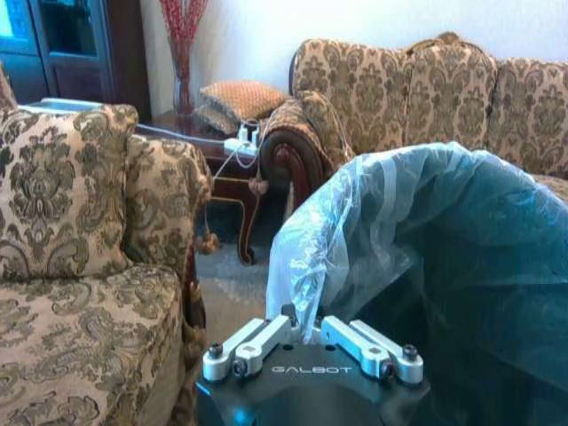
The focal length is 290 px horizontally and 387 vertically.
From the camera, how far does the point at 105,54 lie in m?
1.77

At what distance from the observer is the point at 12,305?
697mm

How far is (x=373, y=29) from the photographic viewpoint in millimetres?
1988

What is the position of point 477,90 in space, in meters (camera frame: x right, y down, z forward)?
(1.177, -0.579, 1.785)

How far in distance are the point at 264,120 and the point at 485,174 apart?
1533mm

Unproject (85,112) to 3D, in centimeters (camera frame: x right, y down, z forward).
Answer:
(-62.3, -23.5, 87.3)

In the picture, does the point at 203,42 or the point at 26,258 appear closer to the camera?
the point at 26,258

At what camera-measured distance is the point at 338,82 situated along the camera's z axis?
1.80m

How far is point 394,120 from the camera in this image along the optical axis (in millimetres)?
1824

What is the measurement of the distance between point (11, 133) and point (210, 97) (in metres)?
1.03

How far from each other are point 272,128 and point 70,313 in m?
0.93

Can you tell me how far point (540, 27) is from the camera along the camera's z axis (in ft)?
6.27

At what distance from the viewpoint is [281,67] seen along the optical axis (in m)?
2.10

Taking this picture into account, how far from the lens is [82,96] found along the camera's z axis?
6.094ft

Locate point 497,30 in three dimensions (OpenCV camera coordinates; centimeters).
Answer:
(140.7, -93.2, 193.6)

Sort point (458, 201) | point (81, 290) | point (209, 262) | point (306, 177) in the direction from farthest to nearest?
1. point (209, 262)
2. point (306, 177)
3. point (81, 290)
4. point (458, 201)

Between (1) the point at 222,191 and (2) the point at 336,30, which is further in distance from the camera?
(2) the point at 336,30

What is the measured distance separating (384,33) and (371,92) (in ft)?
1.43

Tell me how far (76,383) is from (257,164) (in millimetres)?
1008

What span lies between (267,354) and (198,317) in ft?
3.38

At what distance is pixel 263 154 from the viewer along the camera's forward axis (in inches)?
54.03

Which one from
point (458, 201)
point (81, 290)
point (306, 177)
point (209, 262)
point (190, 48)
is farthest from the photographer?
point (190, 48)

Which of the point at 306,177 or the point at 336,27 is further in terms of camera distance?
the point at 336,27
